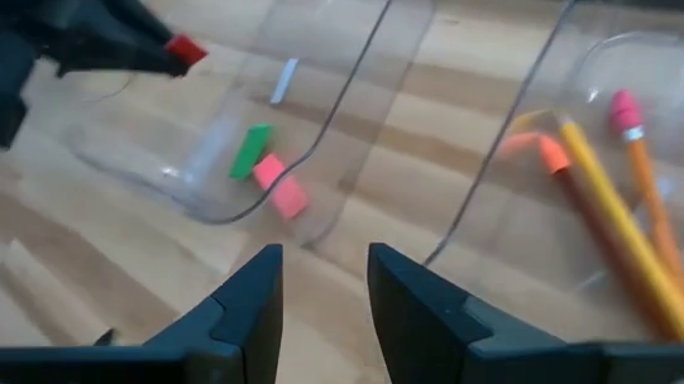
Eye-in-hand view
If the pink eraser at x=625, y=118 swapped spots with whatever lies at the centre of the frame, would the pink eraser at x=625, y=118 head left or right?
[A] left
[B] right
-> A
If an outpainting tool extended the scene outward past the pink eraser at x=625, y=118, away from the green eraser at x=259, y=133, which border would grow, left or right?
[A] left
[B] right
-> B
